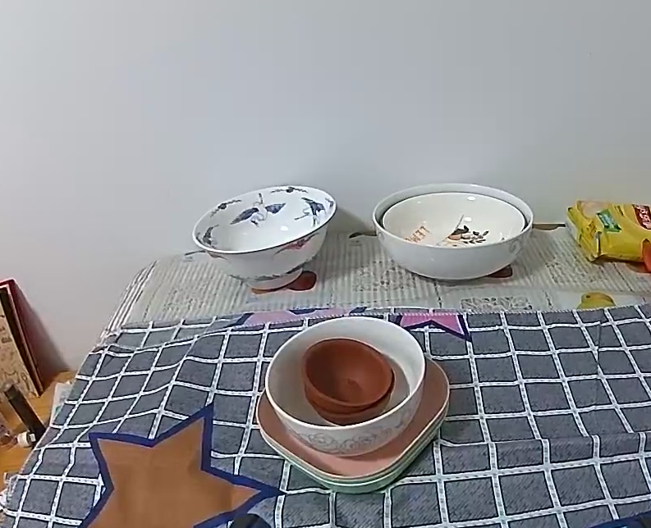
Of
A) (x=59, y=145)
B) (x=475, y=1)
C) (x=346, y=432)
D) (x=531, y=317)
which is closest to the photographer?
(x=346, y=432)

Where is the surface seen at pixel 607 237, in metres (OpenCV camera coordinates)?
(0.353, -0.048, 0.578)

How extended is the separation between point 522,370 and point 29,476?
489 mm

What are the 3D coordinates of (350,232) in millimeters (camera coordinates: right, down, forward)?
(35, -46, 748)

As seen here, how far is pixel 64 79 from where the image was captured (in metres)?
0.652

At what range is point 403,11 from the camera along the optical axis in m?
0.602

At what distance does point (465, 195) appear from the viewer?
2.246 feet

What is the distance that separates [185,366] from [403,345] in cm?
23.3

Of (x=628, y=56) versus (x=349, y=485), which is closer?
(x=349, y=485)

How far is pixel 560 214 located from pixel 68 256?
0.789 m

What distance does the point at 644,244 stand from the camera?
547 mm

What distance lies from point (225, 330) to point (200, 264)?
0.660ft

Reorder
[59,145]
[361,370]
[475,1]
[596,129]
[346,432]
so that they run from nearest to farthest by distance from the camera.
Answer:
[346,432] → [361,370] → [475,1] → [596,129] → [59,145]

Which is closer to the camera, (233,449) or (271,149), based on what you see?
(233,449)

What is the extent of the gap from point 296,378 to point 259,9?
48.7cm

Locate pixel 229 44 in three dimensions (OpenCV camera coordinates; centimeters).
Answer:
(-14.1, -29.9, 63.4)

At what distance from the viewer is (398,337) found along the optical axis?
1.326ft

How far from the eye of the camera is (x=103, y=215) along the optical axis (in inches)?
29.48

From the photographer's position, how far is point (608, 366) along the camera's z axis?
0.434m

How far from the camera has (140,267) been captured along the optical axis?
788 millimetres

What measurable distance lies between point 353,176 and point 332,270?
0.476 feet

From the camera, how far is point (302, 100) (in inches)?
26.29
